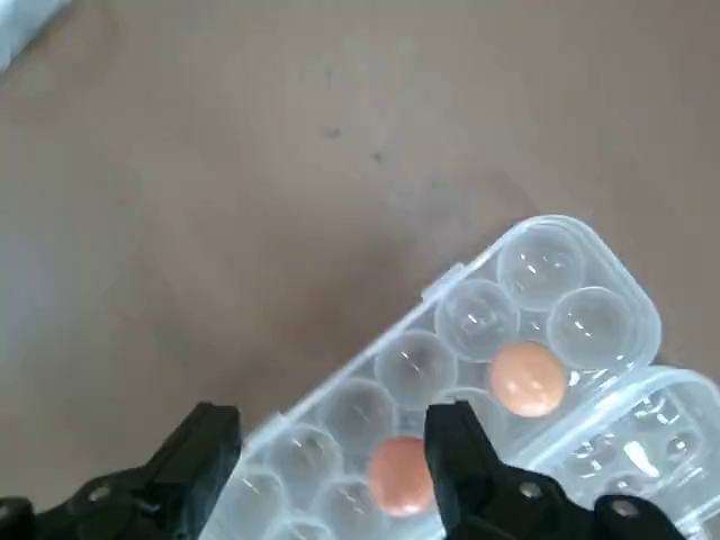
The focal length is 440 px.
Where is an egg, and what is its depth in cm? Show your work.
Position in the image: (525, 374)
Edges: (489, 379), (565, 379)
Size in pixels = 565 - 489 = 76 px
True size ≈ 4.1 cm
Depth = focal length · true size / size in pixels = 440 · 4.1 / 76 = 23.7 cm
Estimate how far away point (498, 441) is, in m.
0.272
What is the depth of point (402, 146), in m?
0.276
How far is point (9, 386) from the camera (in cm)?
31.5
